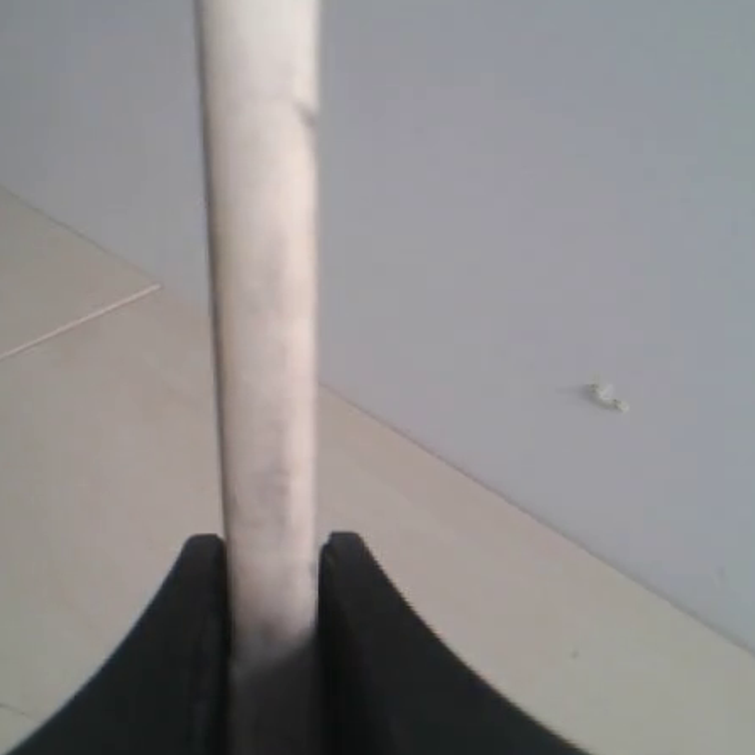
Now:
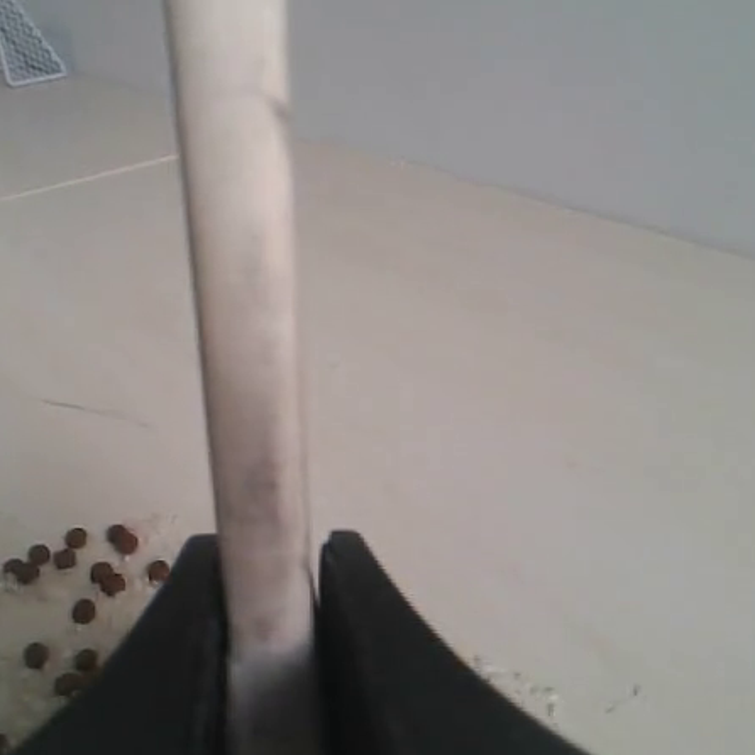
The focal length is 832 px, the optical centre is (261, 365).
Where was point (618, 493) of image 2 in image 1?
out of view
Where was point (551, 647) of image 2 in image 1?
out of view
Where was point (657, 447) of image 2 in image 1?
out of view
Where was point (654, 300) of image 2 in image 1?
[449, 572]
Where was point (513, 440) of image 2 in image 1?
hidden
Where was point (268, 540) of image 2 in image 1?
moved
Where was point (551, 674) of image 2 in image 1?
out of view
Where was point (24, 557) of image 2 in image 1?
out of view
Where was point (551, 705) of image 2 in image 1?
out of view
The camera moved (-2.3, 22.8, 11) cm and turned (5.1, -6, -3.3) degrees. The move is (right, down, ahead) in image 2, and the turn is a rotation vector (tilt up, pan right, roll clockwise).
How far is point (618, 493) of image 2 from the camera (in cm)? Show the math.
Match in image 1: out of view, so can't triangulate
Estimated depth ~ 29.7 cm
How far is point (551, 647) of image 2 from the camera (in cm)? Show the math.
Match in image 1: out of view, so can't triangulate
Estimated depth ~ 24.2 cm
